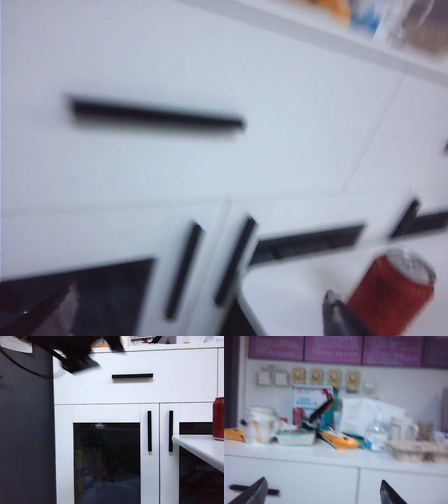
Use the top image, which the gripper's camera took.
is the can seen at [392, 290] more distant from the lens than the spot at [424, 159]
no
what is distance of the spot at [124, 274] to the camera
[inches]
Maybe 13 inches.
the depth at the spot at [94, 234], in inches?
Estimated at 12 inches.
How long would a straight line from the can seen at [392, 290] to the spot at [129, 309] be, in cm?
About 29 centimeters, straight-line.
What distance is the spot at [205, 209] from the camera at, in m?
I'd estimate 0.35 meters.
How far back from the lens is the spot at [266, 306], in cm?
About 38 centimeters from the camera.
